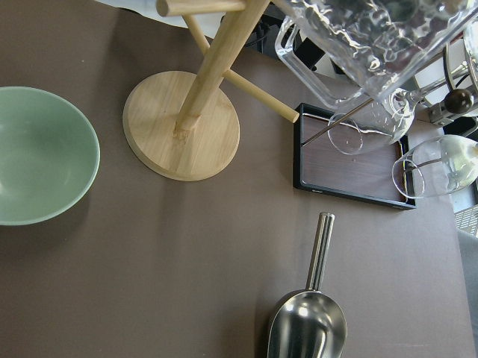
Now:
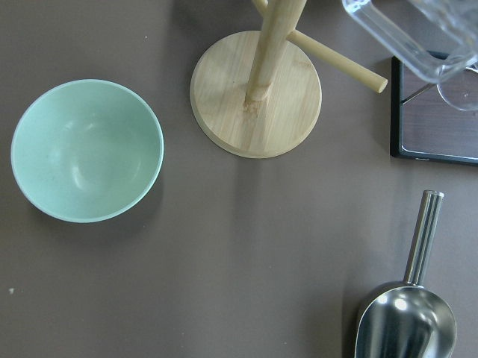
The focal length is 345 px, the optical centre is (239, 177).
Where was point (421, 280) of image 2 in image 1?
[319, 286]
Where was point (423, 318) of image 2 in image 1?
[321, 322]
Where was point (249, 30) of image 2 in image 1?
[181, 71]
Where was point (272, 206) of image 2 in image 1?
[195, 224]
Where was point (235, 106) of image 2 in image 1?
[166, 132]
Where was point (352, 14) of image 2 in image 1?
[281, 57]
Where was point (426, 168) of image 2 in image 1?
[320, 199]
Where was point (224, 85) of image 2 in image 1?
[156, 113]
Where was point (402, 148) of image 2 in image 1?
[302, 181]
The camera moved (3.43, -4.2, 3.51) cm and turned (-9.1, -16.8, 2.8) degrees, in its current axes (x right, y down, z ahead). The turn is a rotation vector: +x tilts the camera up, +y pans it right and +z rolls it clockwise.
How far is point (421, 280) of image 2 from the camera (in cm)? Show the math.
In image 1: (319, 286)
Lens distortion: small
Without the rotation = (319, 286) rotated by (9.1, 16.8, -2.8) degrees = (436, 230)
Disparity in y = 230 - 280 = -50 px
Pixels from centre = 230 - 177 = 53 px
Depth = (focal length · move down - pixels from centre · move ahead) / disparity = (345 · (-4.2) - 53 · 3.51) / (-50) = (-1449 - 186.03) / (-50) = -1635.03 / (-50) = 32.7 cm
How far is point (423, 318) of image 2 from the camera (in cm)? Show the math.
In image 1: (321, 322)
Lens distortion: small
Without the rotation = (321, 322) rotated by (9.1, 16.8, -2.8) degrees = (438, 267)
Disparity in y = 267 - 318 = -51 px
Pixels from centre = 267 - 177 = 90 px
Depth = (focal length · move down - pixels from centre · move ahead) / disparity = (345 · (-4.2) - 90 · 3.51) / (-51) = (-1449 - 315.9) / (-51) = -1764.9 / (-51) = 34.6 cm
